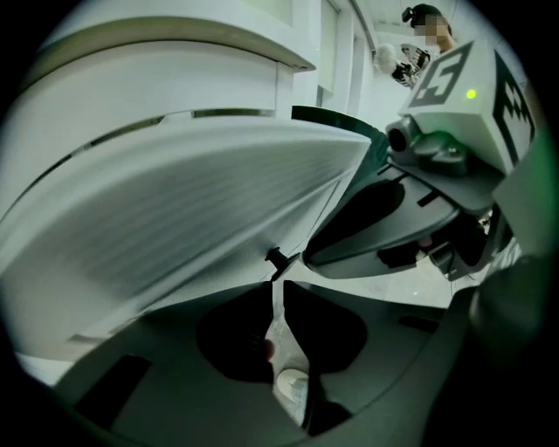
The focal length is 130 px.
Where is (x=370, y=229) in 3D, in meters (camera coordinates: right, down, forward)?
(0.052, 0.005, 0.065)

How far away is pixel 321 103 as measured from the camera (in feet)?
4.729

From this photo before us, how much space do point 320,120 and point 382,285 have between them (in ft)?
2.491

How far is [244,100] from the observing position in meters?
0.146

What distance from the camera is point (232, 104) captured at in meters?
0.139

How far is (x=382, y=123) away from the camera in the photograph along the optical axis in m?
1.708

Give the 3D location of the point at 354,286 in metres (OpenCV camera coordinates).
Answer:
(0.356, 0.315, 0.534)

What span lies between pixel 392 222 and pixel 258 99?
0.768ft

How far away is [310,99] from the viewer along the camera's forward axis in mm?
878

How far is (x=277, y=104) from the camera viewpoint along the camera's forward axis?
18.8 centimetres

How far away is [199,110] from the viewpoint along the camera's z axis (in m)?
0.114

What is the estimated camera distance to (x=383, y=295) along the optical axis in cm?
48.4

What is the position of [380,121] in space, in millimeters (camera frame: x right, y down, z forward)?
(1869, -1825, 1711)

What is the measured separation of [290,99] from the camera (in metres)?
0.202
